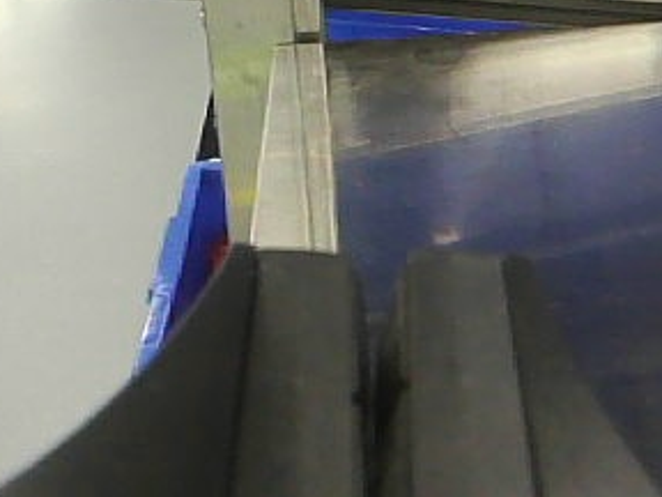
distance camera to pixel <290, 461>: 8.3cm
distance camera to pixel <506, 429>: 8.8cm
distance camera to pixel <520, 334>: 10.0cm
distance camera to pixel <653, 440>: 32.2cm
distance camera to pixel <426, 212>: 45.0cm
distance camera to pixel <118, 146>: 206.9cm
